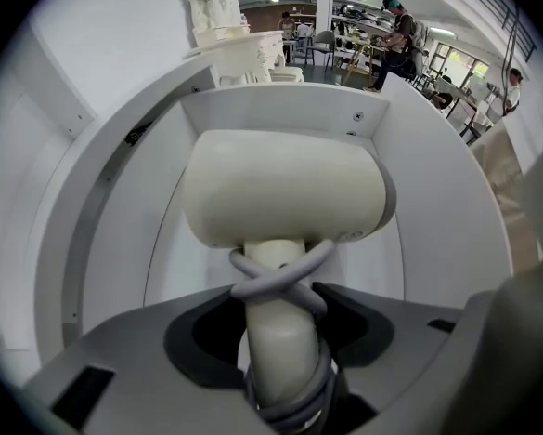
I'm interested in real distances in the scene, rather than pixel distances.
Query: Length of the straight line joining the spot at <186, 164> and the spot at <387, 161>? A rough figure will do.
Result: 28 cm
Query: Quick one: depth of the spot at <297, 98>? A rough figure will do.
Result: 14 cm
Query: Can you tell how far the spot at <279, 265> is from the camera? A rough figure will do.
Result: 7 cm
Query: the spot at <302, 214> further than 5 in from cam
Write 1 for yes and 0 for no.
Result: 0
